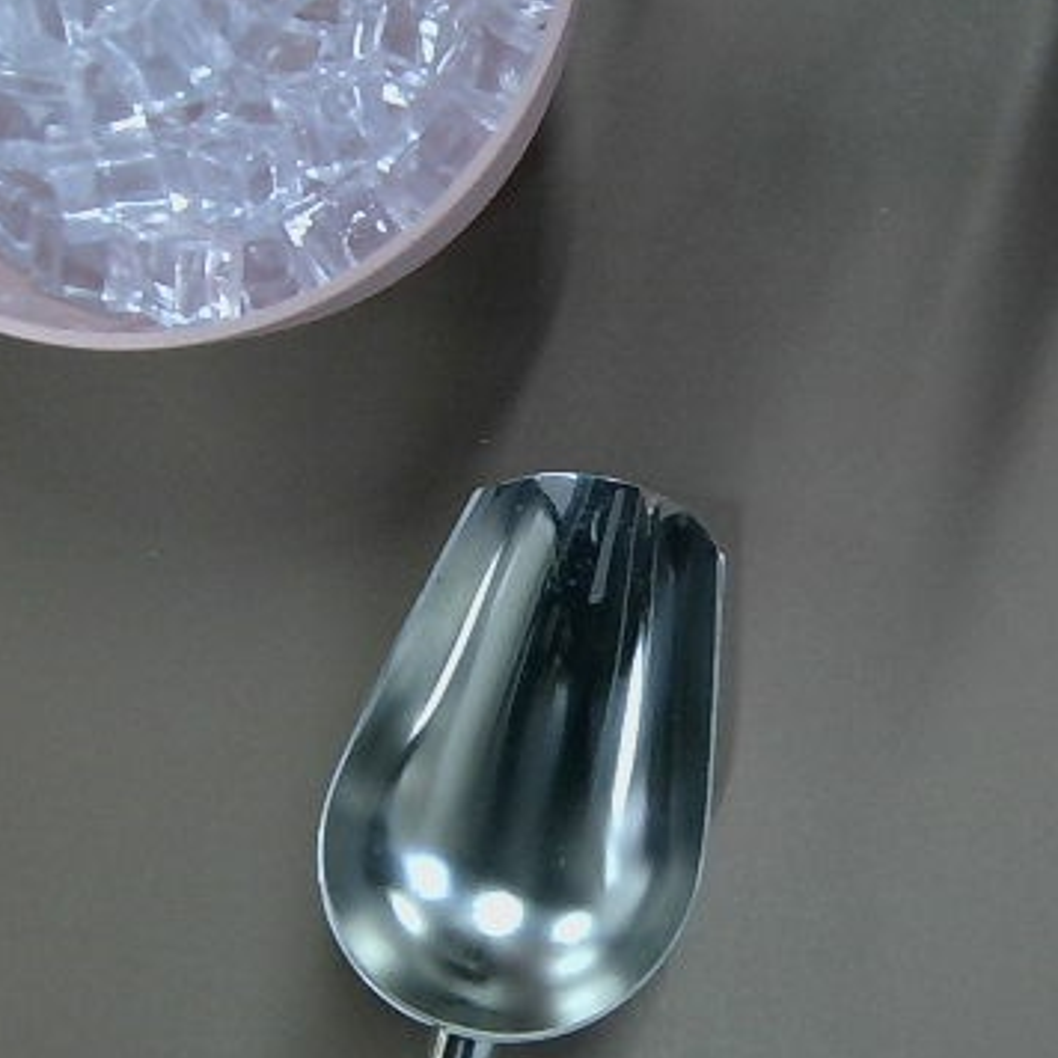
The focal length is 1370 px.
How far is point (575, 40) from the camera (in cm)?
38.4
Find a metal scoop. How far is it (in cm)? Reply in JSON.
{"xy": [512, 827], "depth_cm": 36.3}
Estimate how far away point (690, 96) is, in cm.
38.4
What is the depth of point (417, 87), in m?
0.331
